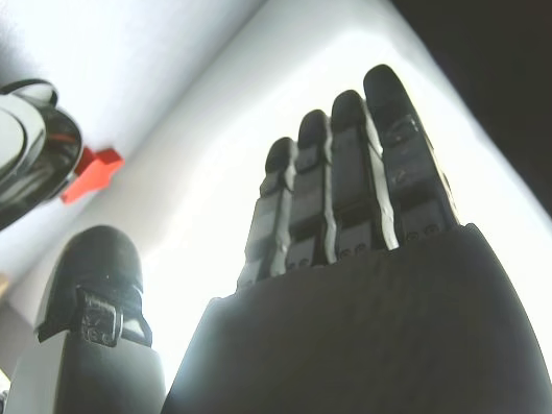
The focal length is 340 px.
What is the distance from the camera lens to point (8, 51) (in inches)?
6.12

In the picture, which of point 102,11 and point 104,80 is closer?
point 102,11

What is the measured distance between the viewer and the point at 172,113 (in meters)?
0.319

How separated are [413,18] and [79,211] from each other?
0.378 m

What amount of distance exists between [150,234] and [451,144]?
12.15 inches

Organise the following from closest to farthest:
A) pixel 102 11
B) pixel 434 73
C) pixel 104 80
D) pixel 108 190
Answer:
1. pixel 102 11
2. pixel 104 80
3. pixel 434 73
4. pixel 108 190

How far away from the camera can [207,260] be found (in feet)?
1.224

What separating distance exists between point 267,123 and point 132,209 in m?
0.177

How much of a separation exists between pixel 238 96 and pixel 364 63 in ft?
0.357

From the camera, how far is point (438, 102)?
0.932ft

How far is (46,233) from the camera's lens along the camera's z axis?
1.169 ft

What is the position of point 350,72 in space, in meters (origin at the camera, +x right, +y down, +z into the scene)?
(0.060, -0.109, 0.280)

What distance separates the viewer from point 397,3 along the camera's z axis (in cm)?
29.3

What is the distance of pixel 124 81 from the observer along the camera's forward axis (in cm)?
23.4

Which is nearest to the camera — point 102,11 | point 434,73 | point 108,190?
point 102,11

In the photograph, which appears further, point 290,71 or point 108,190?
point 108,190

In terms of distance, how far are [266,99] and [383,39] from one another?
105mm

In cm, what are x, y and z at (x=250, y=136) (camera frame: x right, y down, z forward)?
(-2.3, -6.5, 31.4)

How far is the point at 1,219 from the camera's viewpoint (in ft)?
0.768

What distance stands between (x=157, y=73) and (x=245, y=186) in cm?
12.5

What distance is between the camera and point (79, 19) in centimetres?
16.9

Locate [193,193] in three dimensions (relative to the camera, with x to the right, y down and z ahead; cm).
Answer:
(-8.3, -1.4, 34.8)

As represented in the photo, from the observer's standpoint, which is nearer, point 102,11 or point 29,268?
point 102,11
